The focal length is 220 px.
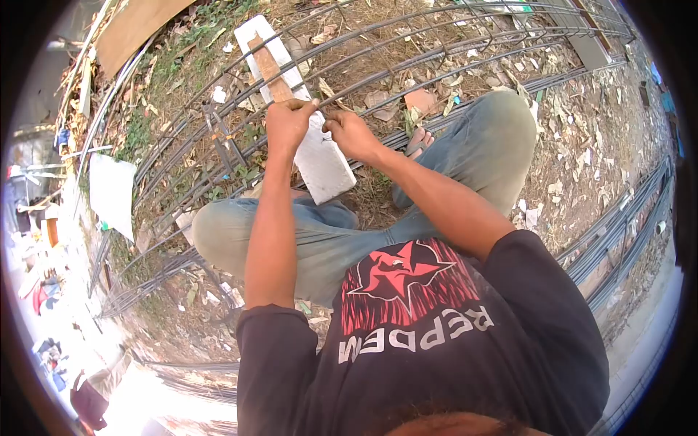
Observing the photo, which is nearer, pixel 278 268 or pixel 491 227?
pixel 491 227

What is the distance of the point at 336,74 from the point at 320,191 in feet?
1.372

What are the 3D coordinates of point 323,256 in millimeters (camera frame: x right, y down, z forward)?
(-43, 74, 393)

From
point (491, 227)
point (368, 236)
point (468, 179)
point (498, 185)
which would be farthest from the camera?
point (368, 236)

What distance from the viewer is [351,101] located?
647mm

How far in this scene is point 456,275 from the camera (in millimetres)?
257

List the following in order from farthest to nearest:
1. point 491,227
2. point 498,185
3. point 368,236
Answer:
point 368,236 > point 498,185 > point 491,227

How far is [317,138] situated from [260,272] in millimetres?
317

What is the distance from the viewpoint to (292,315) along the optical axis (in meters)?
0.282

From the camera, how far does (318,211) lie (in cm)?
56.1

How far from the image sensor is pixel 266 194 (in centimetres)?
31.7

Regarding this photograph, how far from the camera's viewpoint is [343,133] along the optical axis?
36.2 cm

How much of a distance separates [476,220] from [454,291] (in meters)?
0.106

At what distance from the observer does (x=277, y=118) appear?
0.335 metres

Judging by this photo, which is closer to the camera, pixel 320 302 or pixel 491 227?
pixel 491 227

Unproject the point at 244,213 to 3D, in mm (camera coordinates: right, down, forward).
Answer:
(-180, -3, 358)

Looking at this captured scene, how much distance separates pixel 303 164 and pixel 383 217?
1.090 ft

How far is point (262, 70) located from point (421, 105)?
487 millimetres

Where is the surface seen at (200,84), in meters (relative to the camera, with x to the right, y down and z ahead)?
(-0.563, -0.500, 0.609)

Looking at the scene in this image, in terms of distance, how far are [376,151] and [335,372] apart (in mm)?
310

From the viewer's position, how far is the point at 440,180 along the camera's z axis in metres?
0.313

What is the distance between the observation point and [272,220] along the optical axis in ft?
1.020

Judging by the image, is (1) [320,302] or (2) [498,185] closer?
(2) [498,185]
